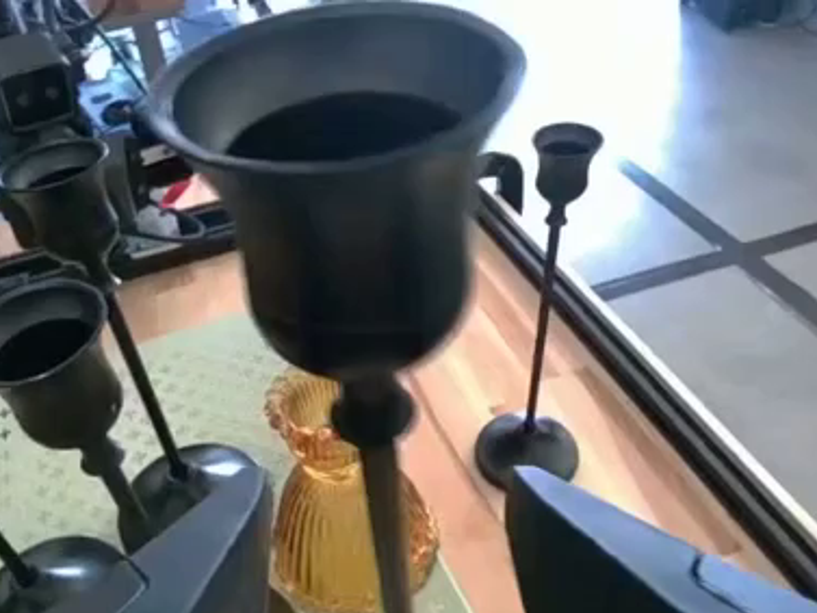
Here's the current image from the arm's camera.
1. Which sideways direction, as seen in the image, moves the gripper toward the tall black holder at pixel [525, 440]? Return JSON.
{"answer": "right"}
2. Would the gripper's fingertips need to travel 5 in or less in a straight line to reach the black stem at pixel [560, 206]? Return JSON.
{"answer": false}
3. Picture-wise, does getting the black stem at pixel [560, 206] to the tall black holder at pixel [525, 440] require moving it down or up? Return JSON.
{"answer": "down"}
